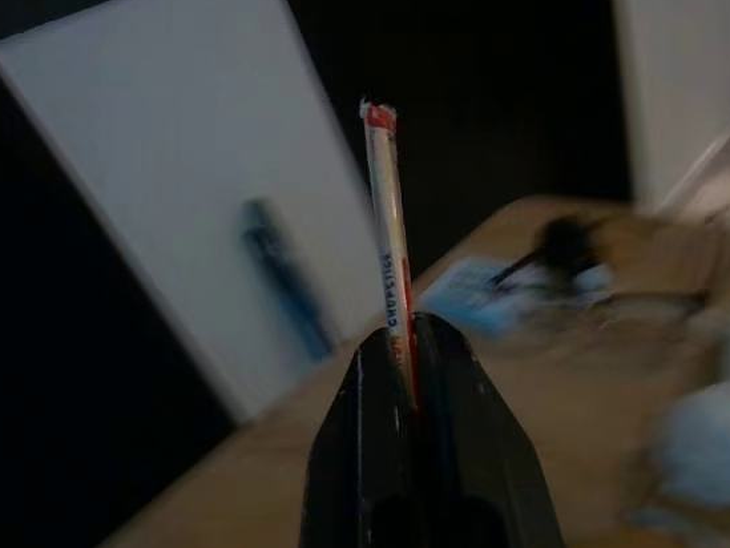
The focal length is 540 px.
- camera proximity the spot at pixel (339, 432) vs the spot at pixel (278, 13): the spot at pixel (339, 432)
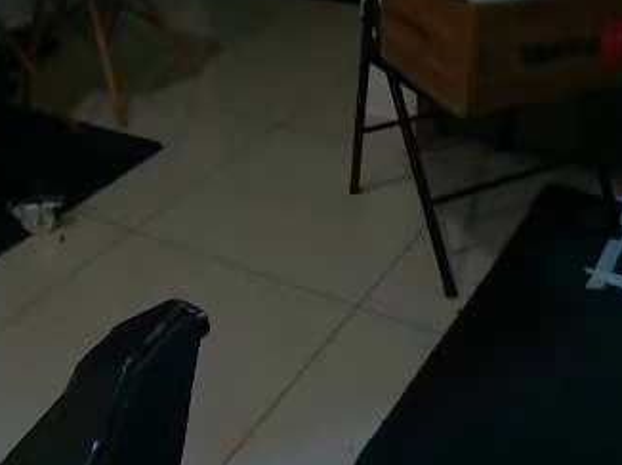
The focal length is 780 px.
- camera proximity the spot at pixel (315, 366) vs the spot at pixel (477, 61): the spot at pixel (477, 61)
